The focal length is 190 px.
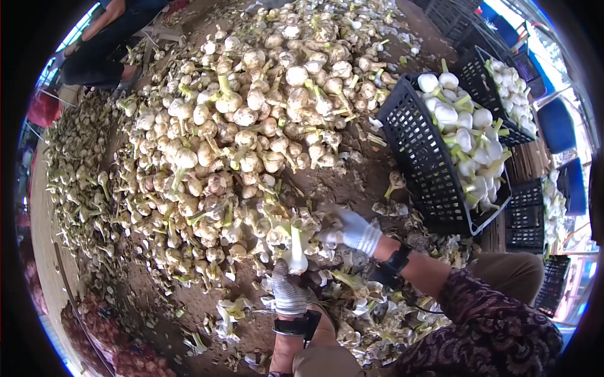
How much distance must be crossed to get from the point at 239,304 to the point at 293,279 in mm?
283

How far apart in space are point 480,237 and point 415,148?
0.506m

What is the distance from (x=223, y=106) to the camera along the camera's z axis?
395 mm

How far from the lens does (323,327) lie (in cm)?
41.0

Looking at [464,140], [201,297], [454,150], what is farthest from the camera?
[201,297]

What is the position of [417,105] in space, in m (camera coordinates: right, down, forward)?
(0.261, -0.224, 0.382)

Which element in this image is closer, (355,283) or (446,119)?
(446,119)

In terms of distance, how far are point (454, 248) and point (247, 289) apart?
707 millimetres

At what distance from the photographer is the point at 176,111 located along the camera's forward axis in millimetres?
376

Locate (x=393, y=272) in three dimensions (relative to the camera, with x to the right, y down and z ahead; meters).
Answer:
(0.170, 0.154, 0.349)

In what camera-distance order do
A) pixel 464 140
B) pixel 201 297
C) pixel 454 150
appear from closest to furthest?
pixel 464 140, pixel 454 150, pixel 201 297

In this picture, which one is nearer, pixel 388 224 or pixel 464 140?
pixel 464 140

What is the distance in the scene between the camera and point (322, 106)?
0.474 m

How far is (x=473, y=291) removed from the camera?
0.202m

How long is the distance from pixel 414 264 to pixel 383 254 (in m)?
0.065

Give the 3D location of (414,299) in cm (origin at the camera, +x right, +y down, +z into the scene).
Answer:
(34.0, 33.3, 50.2)

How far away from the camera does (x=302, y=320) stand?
1.073 feet

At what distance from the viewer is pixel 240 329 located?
48.5cm

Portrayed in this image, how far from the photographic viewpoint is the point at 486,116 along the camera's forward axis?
32.8cm

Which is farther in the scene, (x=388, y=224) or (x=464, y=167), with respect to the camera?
(x=388, y=224)

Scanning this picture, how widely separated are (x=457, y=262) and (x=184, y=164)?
2.943 feet

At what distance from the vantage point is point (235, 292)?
503mm

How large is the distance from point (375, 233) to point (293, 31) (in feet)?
1.999
